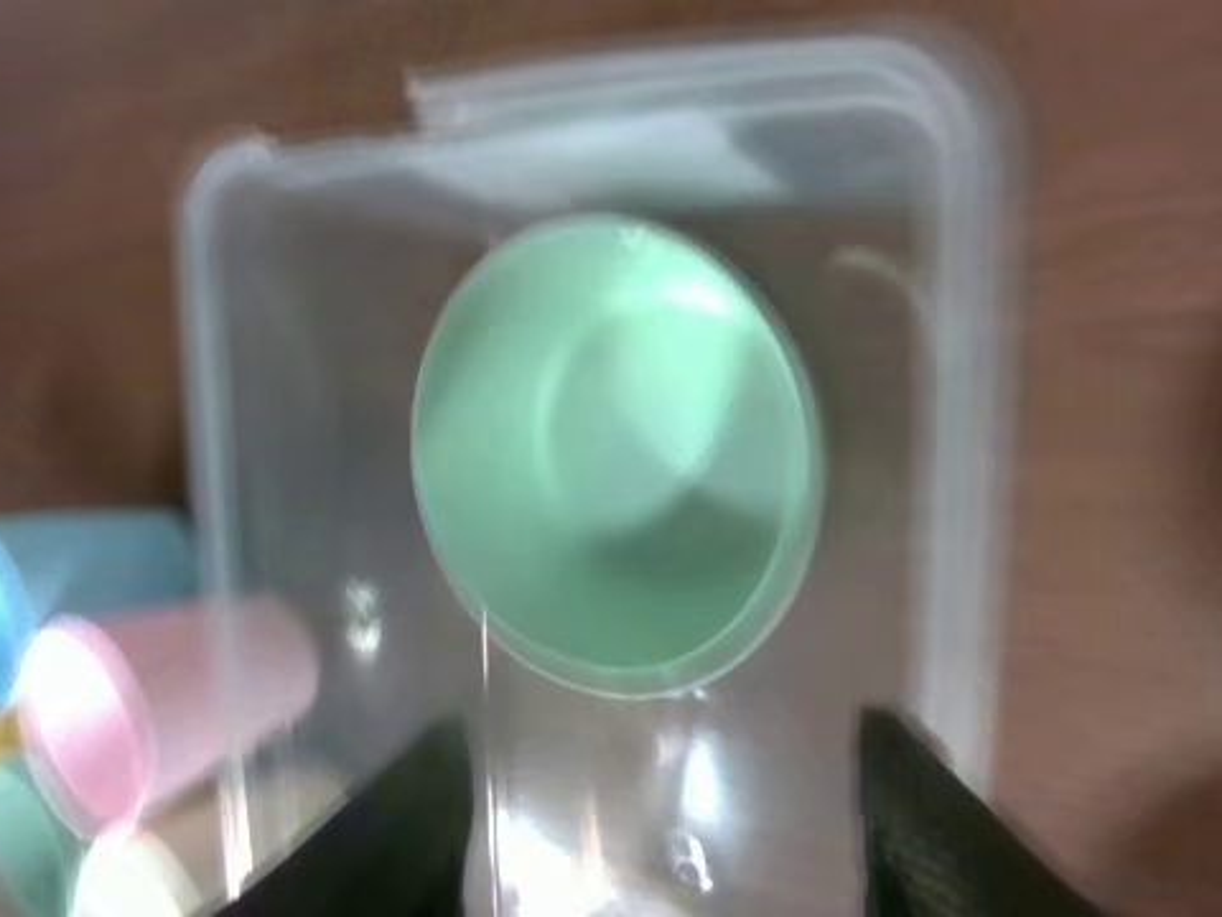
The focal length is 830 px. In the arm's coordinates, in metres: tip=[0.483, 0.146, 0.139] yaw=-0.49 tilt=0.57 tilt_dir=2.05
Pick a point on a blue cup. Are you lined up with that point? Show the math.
Blue cup: pixel (3, 569)
Spot straight below the gripper: (905, 528)
Gap right in the image ~ -0.320 m
Gap up in the image ~ -0.036 m
Image right, in the arm's axes = (cos(yaw), sin(yaw)) = (cos(-0.49), sin(-0.49)) = (0.882, -0.471)
Image up, in the arm's axes = (-sin(yaw), cos(yaw)) = (0.471, 0.882)
Move = gap right * image right + gap up * image up = -0.320 * (0.882, -0.471) + (-0.036) * (0.471, 0.882) = (-0.299, 0.119) m
Target = tip + move = (0.483, 0.146) + (-0.299, 0.119) = (0.184, 0.265) m
Length of the move = sqrt((-0.299)**2 + 0.119**2) = 0.322 m
Lined up (within 0.02 m)? 0.322 >= 0.02, so no
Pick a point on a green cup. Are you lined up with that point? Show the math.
Green cup: pixel (619, 472)
Spot straight below the gripper: (905, 528)
Gap right in the image ~ -0.088 m
Gap up in the image ~ 0.010 m
Image right, in the arm's axes = (cos(yaw), sin(yaw)) = (cos(-0.49), sin(-0.49)) = (0.882, -0.471)
Image up, in the arm's axes = (-sin(yaw), cos(yaw)) = (0.471, 0.882)
Move = gap right * image right + gap up * image up = -0.088 * (0.882, -0.471) + 0.010 * (0.471, 0.882) = (-0.073, 0.050) m
Target = tip + move = (0.483, 0.146) + (-0.073, 0.050) = (0.410, 0.196) m
Length of the move = sqrt((-0.073)**2 + 0.050**2) = 0.088 m
Lined up (within 0.02 m)? 0.088 >= 0.02, so no
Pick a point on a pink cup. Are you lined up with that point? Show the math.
Pink cup: pixel (128, 717)
Spot straight below the gripper: (905, 528)
Gap right in the image ~ -0.244 m
Gap up in the image ~ -0.079 m
Image right, in the arm's axes = (cos(yaw), sin(yaw)) = (cos(-0.49), sin(-0.49)) = (0.882, -0.471)
Image up, in the arm's axes = (-sin(yaw), cos(yaw)) = (0.471, 0.882)
Move = gap right * image right + gap up * image up = -0.244 * (0.882, -0.471) + (-0.079) * (0.471, 0.882) = (-0.252, 0.045) m
Target = tip + move = (0.483, 0.146) + (-0.252, 0.045) = (0.231, 0.191) m
Length of the move = sqrt((-0.252)**2 + 0.045**2) = 0.256 m
Lined up (within 0.02 m)? 0.256 >= 0.02, so no
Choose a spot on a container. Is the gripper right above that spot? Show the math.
Container: pixel (800, 149)
Spot straight below the gripper: (905, 528)
Gap right in the image ~ -0.008 m
Gap up in the image ~ 0.084 m
Image right, in the arm's axes = (cos(yaw), sin(yaw)) = (cos(-0.49), sin(-0.49)) = (0.882, -0.471)
Image up, in the arm's axes = (-sin(yaw), cos(yaw)) = (0.471, 0.882)
Move = gap right * image right + gap up * image up = -0.008 * (0.882, -0.471) + 0.084 * (0.471, 0.882) = (0.033, 0.078) m
Target = tip + move = (0.483, 0.146) + (0.033, 0.078) = (0.516, 0.224) m
Length of the move = sqrt(0.033**2 + 0.078**2) = 0.085 m
Lined up (within 0.02 m)? 0.085 >= 0.02, so no
